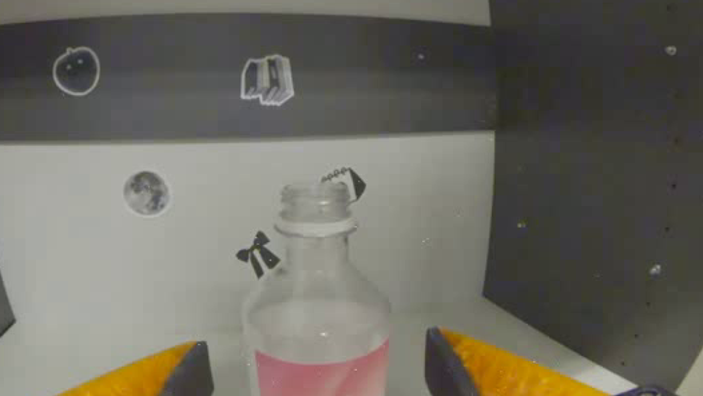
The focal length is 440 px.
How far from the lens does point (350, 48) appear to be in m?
0.380

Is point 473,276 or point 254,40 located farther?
point 473,276

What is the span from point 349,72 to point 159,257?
27.4cm

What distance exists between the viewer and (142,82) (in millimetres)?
340

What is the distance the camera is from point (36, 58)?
0.999 feet

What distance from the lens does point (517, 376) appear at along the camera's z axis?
0.411 ft

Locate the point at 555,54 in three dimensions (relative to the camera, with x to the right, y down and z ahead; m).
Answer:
(0.188, -0.137, 0.335)

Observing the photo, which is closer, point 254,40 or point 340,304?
point 340,304

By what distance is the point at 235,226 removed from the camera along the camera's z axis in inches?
15.57

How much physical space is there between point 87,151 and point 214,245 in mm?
159

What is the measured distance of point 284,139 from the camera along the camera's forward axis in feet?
1.268

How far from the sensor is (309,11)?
361 mm

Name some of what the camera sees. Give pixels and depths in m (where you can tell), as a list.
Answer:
- clear uncapped bottle (317, 361)
- back wall (197, 228): 0.386 m

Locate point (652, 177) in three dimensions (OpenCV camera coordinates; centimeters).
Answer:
(22.0, -0.5, 25.5)

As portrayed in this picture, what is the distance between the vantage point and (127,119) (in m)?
0.345

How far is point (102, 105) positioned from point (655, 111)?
1.506ft

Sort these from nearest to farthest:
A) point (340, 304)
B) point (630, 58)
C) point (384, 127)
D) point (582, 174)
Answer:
point (340, 304)
point (630, 58)
point (582, 174)
point (384, 127)

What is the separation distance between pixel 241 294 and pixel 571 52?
402 millimetres
